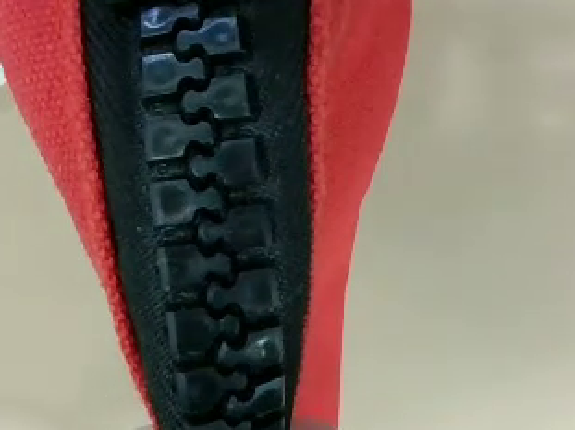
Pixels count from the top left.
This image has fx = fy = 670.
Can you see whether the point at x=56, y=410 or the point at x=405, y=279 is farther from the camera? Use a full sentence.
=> Comparing the point at x=405, y=279 and the point at x=56, y=410, the more distant object is the point at x=56, y=410.
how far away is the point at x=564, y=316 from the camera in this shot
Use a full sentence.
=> Measured from the camera, the point at x=564, y=316 is 34.3 centimetres away.
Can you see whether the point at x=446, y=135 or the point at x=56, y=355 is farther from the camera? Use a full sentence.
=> For the point at x=446, y=135 versus the point at x=56, y=355, the deeper object is the point at x=56, y=355.
